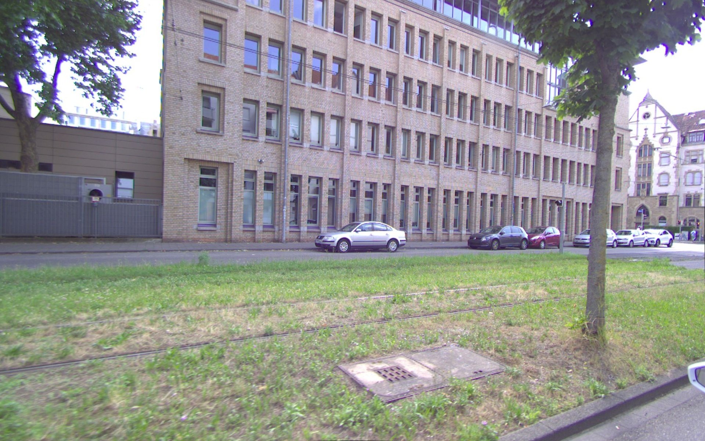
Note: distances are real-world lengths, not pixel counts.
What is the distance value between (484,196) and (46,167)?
26790 mm

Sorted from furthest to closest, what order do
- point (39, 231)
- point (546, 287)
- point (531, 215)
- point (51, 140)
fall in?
point (531, 215), point (51, 140), point (39, 231), point (546, 287)

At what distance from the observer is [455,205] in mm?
26723

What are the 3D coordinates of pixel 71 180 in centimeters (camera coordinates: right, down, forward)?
(-1193, -173, 1520)

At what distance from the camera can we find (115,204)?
16.0 metres

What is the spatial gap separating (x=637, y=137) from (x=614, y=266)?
71386mm

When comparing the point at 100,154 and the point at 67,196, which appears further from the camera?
the point at 100,154

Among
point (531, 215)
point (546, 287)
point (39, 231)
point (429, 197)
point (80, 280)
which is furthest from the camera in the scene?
point (531, 215)

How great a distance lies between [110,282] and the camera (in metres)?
7.08

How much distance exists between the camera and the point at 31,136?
15.1 m

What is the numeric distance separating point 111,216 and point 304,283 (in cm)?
1301

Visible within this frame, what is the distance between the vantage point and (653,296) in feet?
24.9

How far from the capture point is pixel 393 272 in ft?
31.2

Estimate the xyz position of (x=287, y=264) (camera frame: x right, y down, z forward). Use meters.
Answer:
(-1.88, 1.10, 10.10)

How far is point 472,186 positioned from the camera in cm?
2694

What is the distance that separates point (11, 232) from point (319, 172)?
44.7 feet

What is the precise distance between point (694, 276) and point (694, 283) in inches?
87.5

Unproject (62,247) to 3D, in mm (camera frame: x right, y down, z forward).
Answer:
(-10552, 826, 13030)

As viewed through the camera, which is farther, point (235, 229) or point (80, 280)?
point (235, 229)

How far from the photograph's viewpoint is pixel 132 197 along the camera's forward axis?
18794mm

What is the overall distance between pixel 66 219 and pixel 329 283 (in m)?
13.9

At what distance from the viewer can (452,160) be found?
25814 mm

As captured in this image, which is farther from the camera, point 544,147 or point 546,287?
point 544,147
